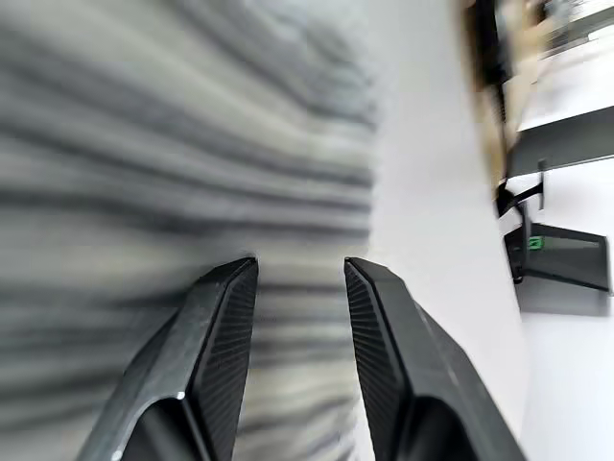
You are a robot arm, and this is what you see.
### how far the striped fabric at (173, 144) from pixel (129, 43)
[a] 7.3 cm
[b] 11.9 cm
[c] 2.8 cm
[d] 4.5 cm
c

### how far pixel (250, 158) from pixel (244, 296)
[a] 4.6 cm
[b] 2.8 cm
a

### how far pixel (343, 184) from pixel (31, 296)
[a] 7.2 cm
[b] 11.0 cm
b

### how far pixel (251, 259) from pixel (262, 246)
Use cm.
0.7 cm

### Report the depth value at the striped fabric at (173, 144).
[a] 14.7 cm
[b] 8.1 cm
b

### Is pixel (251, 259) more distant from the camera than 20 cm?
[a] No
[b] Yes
a

